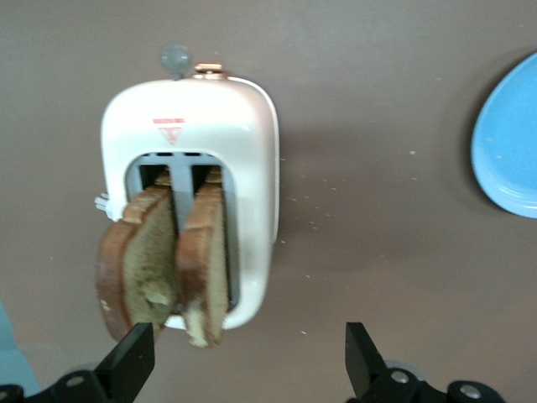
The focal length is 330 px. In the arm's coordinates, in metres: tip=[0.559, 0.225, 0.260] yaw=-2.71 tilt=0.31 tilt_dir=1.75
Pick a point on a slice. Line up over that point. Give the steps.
Slice: pixel (202, 270)
Spot straight below the gripper: (269, 225)
Error right in the image ≈ -0.038 m
Error up in the image ≈ 0.000 m
Image right, in the arm's axes = (cos(yaw), sin(yaw)) = (cos(-2.71), sin(-2.71)) = (-0.908, -0.418)
Image up, in the arm's axes = (-sin(yaw), cos(yaw)) = (0.418, -0.908)
Move = error right * image right + error up * image up = -0.038 * (-0.908, -0.418) + 0.000 * (0.418, -0.908) = (0.035, 0.016) m
Goal = tip + move = (0.559, 0.225) + (0.035, 0.016) = (0.594, 0.241) m
Distance to move = sqrt(0.035^2 + 0.016^2) = 0.038 m
Lined up already (within 0.02 m)? 0.038 >= 0.02, so no
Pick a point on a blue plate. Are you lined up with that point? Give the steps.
Blue plate: pixel (504, 140)
Spot straight below the gripper: (269, 225)
Error right in the image ≈ 0.262 m
Error up in the image ≈ 0.042 m
Image right, in the arm's axes = (cos(yaw), sin(yaw)) = (cos(-2.71), sin(-2.71)) = (-0.908, -0.418)
Image up, in the arm's axes = (-sin(yaw), cos(yaw)) = (0.418, -0.908)
Move = error right * image right + error up * image up = 0.262 * (-0.908, -0.418) + 0.042 * (0.418, -0.908) = (-0.220, -0.148) m
Goal = tip + move = (0.559, 0.225) + (-0.220, -0.148) = (0.339, 0.077) m
Distance to move = sqrt((-0.220)^2 + (-0.148)^2) = 0.265 m
Lined up (within 0.02 m)? 0.265 >= 0.02, so no
